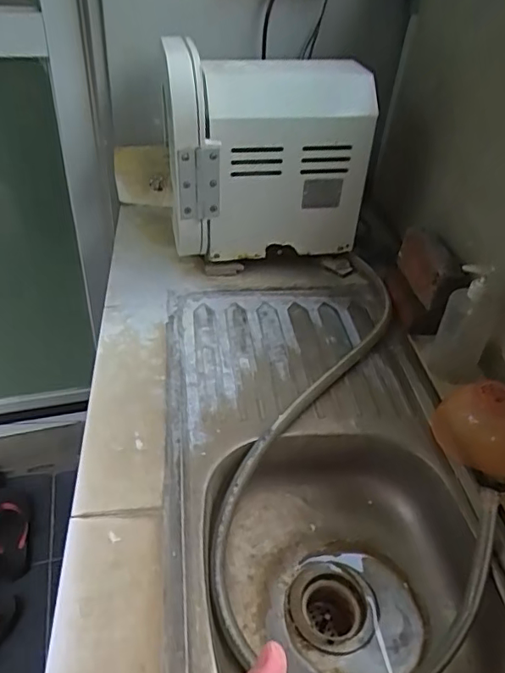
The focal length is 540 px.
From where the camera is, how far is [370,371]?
32.39 inches

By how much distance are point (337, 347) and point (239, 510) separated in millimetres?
293

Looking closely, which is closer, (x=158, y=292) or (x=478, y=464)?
(x=478, y=464)

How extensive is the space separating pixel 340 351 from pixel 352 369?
0.04 meters

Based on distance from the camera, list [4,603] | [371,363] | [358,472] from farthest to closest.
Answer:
[4,603], [371,363], [358,472]

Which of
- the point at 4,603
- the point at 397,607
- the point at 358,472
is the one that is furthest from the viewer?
the point at 4,603

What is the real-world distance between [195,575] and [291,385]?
30.8cm

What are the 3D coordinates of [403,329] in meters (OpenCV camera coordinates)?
(0.248, -0.012, 0.879)

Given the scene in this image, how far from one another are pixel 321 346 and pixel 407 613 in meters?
0.39

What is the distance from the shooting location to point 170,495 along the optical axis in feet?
2.06

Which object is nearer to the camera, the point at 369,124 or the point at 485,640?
the point at 485,640

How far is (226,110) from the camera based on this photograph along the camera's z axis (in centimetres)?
81.8

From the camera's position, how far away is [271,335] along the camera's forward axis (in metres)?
0.88

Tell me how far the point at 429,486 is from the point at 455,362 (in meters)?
0.20

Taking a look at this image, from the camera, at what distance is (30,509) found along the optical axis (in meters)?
1.48

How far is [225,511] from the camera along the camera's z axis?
65.1 centimetres

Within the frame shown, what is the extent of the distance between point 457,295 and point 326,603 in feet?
1.53

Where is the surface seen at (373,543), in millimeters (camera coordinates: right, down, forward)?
(171, 293, 759)

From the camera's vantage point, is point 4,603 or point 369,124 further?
point 4,603

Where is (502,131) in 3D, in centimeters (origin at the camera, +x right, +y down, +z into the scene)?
(39.2, -32.0, 83.9)

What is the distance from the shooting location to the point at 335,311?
3.103ft

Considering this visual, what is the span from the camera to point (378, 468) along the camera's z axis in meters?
0.74

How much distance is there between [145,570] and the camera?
0.56m
